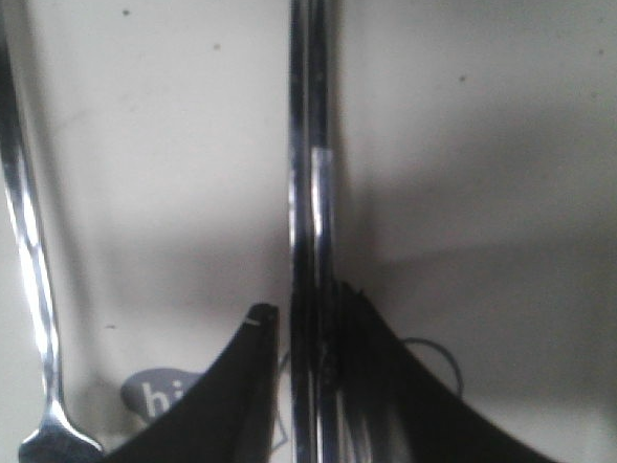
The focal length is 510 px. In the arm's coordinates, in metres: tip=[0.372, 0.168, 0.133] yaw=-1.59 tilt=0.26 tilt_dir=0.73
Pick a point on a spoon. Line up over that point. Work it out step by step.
Spoon: pixel (58, 442)
Where the gripper would land: (322, 323)
Error right in the picture ~ -0.065 m
Error up in the picture ~ -0.029 m
Picture right, in the arm's axes = (cos(yaw), sin(yaw)) = (cos(-1.59), sin(-1.59)) = (-0.019, -1.000)
Picture up, in the arm's axes = (-sin(yaw), cos(yaw)) = (1.000, -0.019)
Move = error right * picture right + error up * picture up = -0.065 * (-0.019, -1.000) + (-0.029) * (1.000, -0.019) = (-0.028, 0.066) m
New position = tip + move = (0.372, 0.168) + (-0.028, 0.066) = (0.344, 0.234) m
Length of the move = sqrt((-0.028)**2 + 0.066**2) = 0.072 m
Lined up already (within 0.02 m)? 0.072 >= 0.02, so no
